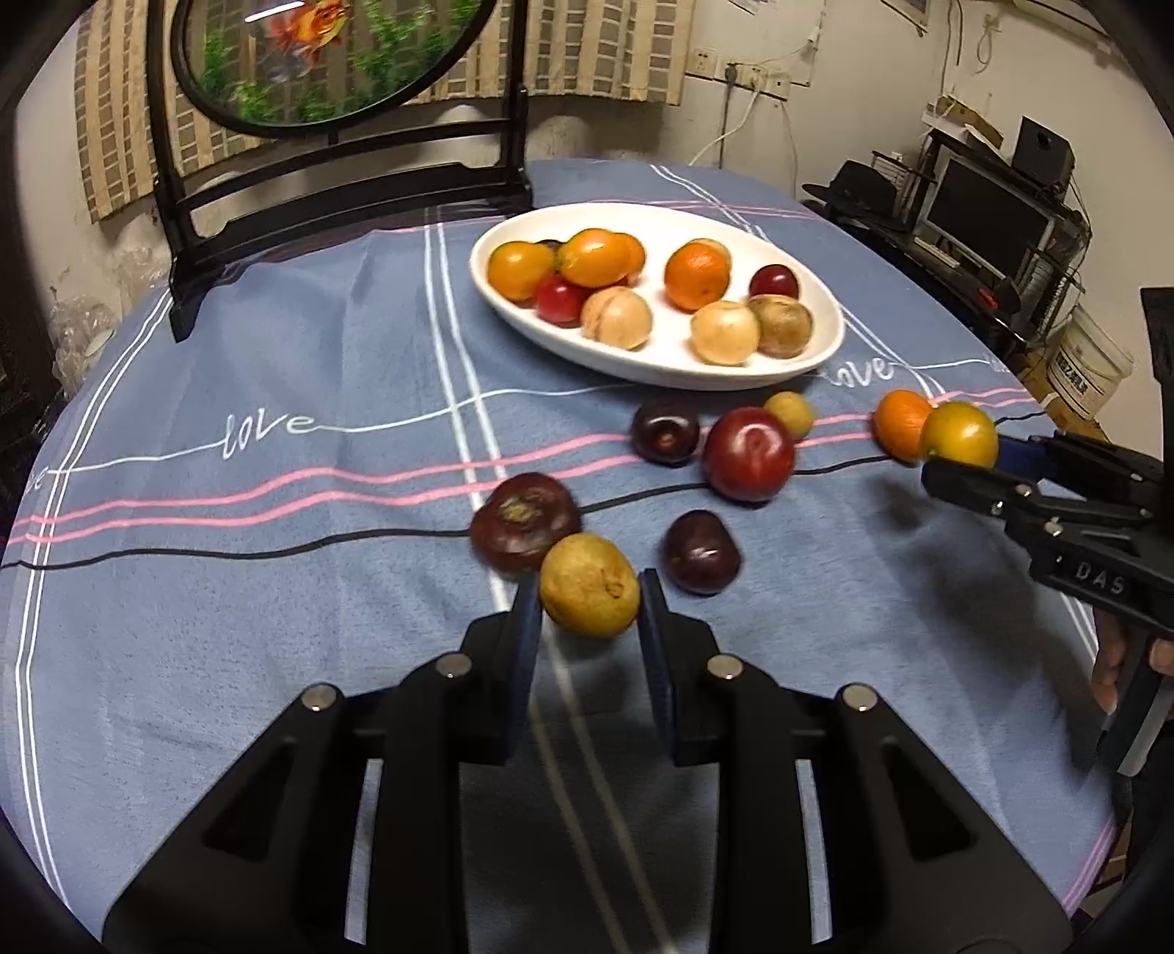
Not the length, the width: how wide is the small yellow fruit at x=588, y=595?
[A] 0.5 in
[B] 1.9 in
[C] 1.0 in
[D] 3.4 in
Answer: C
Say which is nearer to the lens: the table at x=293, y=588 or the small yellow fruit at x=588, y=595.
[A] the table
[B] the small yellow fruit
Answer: B
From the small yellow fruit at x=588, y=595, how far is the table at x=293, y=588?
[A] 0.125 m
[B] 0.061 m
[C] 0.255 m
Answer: A
